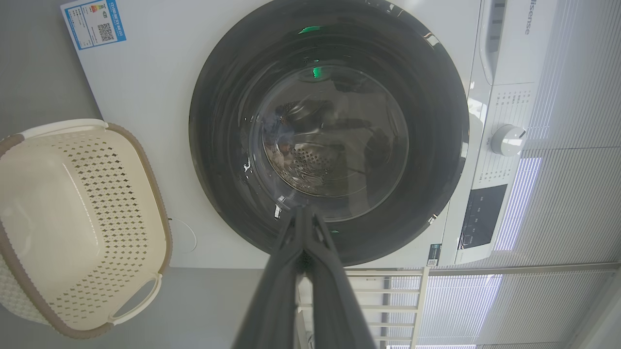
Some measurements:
Input: From where this photo was taken, how far away is pixel (416,113)?
Output: About 38.3 centimetres
Input: Pixel (174,311) further away than pixel (489,191)? Return a boolean.
Output: True
Input: Which of pixel (418,243) and pixel (419,28) is at the greater distance from the camera?
Output: Pixel (418,243)
Input: Say how far pixel (418,243) is from pixel (419,28).
Output: About 40.5 centimetres
Input: How far apart, point to point, are pixel (293,34) and pixel (312,71)?
Output: About 6.2 centimetres
